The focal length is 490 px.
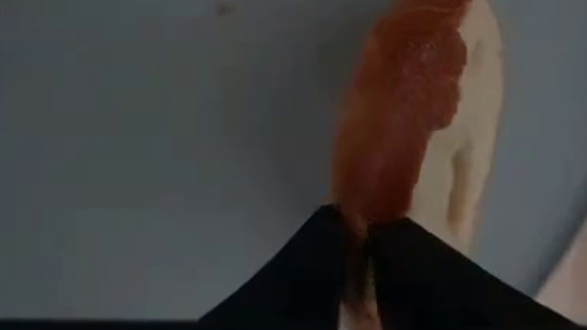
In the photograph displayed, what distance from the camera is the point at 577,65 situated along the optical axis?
177 mm

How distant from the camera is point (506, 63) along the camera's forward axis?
0.539 feet

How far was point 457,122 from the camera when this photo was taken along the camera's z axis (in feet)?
0.349

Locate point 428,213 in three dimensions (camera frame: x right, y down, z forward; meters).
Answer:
(0.030, 0.011, 0.107)

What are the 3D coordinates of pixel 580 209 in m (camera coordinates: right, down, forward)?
(0.125, 0.019, 0.205)

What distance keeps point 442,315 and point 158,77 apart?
8.5 centimetres

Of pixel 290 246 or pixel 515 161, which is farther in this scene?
pixel 515 161

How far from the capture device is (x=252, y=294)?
2.62 inches

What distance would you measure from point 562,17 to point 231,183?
0.131 metres

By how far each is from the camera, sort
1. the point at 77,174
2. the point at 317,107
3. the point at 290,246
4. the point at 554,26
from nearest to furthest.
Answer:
1. the point at 290,246
2. the point at 77,174
3. the point at 317,107
4. the point at 554,26

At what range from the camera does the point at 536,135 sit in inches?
7.19

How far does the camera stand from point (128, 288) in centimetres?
13.3

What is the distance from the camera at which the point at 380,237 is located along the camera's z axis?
8.9cm

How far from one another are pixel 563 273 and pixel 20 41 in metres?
0.256

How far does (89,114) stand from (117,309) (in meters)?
0.054

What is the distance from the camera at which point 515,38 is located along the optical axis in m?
0.162

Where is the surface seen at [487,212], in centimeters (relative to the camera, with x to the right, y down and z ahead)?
(7.5, 1.8, 18.6)

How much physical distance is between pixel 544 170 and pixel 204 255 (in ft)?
0.452

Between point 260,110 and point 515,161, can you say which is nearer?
point 260,110

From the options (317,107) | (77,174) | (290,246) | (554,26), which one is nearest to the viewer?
(290,246)

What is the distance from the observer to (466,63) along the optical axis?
0.103m

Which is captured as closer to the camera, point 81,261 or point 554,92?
point 81,261

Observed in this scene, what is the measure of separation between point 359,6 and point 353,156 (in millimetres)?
55
